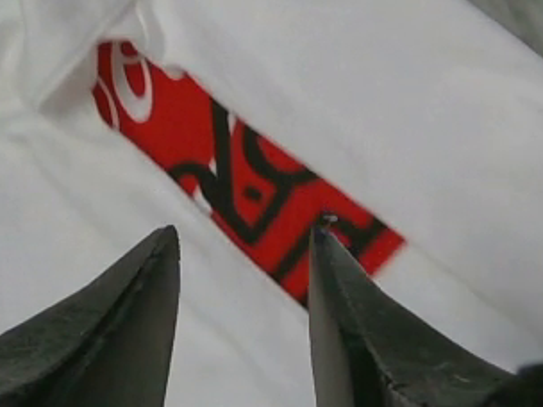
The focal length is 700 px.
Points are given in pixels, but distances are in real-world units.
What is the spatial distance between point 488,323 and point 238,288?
107 millimetres

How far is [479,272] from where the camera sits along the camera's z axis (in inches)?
11.66

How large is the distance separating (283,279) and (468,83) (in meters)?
0.114

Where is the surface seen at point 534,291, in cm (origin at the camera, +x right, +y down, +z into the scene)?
(10.9, 3.6, 29.4)

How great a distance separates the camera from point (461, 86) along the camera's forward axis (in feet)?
0.942

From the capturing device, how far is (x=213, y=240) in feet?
1.014

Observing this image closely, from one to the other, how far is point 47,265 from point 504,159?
0.679 feet

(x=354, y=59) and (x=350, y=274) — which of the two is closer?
(x=350, y=274)

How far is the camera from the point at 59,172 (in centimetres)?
31.6

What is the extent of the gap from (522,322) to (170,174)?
0.532 feet

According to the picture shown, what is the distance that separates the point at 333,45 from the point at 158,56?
75mm

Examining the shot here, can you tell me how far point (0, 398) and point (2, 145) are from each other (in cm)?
27.8

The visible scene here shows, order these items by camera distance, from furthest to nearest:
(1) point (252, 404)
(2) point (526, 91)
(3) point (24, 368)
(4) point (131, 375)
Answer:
1. (1) point (252, 404)
2. (2) point (526, 91)
3. (4) point (131, 375)
4. (3) point (24, 368)

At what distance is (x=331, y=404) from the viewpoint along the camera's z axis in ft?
0.345

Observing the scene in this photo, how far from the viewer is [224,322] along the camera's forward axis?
0.313m

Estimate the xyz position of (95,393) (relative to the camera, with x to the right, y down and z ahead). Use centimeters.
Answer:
(-2.1, 2.2, 8.4)

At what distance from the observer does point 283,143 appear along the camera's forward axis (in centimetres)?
29.9

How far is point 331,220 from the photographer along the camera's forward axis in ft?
0.989

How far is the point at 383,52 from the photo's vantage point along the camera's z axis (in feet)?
0.950

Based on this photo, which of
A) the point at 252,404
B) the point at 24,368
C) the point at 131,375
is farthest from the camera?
the point at 252,404

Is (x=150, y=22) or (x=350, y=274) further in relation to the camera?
(x=150, y=22)

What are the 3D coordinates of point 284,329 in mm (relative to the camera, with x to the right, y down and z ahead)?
(6, 54, 309)

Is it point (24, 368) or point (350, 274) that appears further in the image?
point (350, 274)
